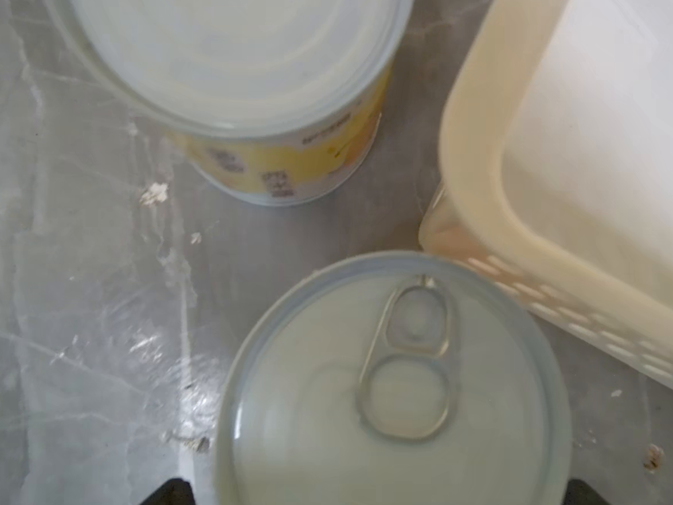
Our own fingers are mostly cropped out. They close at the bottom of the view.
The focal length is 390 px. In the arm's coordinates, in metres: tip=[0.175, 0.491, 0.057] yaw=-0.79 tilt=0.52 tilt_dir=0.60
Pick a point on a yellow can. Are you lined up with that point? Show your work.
Yellow can: at (223, 29)
Spot straight below the gripper: (354, 434)
Error right in the picture: about -0.032 m
Error up in the picture: about 0.097 m
Picture right, in the arm's axes = (cos(yaw), sin(yaw)) = (cos(-0.79), sin(-0.79)) = (0.704, -0.710)
Picture up, in the arm's axes = (-sin(yaw), cos(yaw)) = (0.710, 0.704)
Move = error right * picture right + error up * picture up = -0.032 * (0.704, -0.710) + 0.097 * (0.710, 0.704) = (0.046, 0.091) m
Target = tip + move = (0.175, 0.491) + (0.046, 0.091) = (0.221, 0.582) m
Length of the move = sqrt(0.046^2 + 0.091^2) = 0.102 m
Lined up (within 0.02 m)? 0.102 >= 0.02, so no
